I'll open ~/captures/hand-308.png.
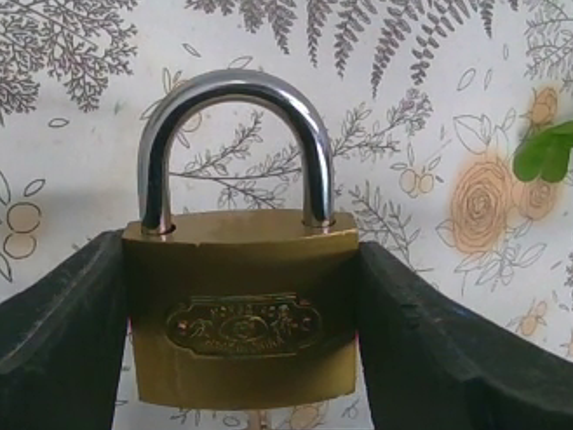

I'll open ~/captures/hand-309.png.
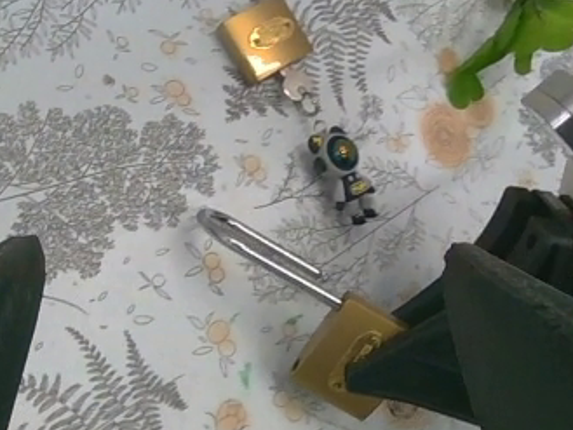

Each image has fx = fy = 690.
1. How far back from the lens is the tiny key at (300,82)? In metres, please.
0.401 meters.
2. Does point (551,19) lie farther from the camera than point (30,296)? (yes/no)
Yes.
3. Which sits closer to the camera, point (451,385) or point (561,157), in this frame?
Point (451,385).
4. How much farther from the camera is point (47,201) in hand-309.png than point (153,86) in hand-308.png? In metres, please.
0.121 meters.
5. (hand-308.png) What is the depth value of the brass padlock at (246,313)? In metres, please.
0.137 meters.
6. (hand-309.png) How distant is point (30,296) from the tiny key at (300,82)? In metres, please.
0.283 meters.
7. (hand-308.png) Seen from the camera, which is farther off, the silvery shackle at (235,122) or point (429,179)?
Point (429,179).
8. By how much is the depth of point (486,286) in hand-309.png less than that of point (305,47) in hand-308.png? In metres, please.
0.106 meters.
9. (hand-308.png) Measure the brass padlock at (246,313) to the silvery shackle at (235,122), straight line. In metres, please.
0.100 meters.
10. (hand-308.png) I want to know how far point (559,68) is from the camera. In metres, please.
0.316 meters.
